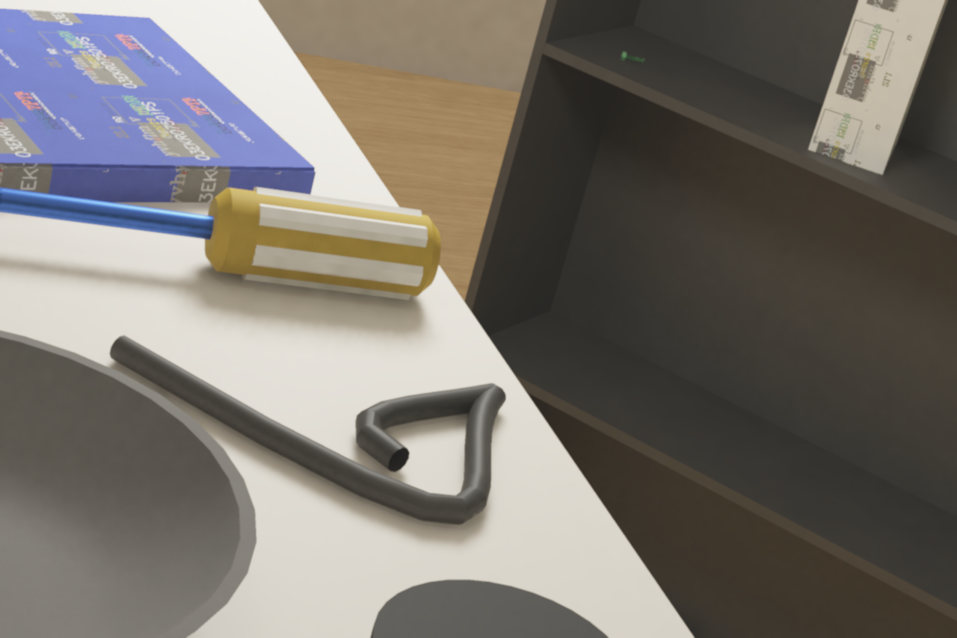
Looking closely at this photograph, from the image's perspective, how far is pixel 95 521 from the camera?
1.221ft

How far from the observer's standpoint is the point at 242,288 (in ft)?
1.630

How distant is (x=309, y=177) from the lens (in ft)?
1.823

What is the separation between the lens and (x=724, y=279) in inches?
69.57

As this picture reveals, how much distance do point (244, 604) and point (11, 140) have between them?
0.196 meters

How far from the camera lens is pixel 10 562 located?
35.6cm

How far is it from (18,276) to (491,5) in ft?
9.848

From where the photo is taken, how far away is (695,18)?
1.727 meters

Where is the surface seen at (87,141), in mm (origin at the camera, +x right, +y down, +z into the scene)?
(-106, -48, 531)

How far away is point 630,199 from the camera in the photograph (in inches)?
70.97

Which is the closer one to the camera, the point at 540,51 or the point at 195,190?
the point at 195,190

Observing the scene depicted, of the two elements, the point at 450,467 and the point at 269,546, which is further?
the point at 450,467

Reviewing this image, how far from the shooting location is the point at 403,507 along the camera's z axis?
41.2cm

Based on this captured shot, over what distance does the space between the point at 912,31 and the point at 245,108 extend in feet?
3.287

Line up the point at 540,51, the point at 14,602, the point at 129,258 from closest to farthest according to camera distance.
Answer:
the point at 14,602, the point at 129,258, the point at 540,51

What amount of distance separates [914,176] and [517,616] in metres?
1.380

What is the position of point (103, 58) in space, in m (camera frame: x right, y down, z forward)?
(-0.114, -0.079, 0.595)

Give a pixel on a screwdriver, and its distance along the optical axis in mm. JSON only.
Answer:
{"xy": [278, 237], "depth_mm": 492}
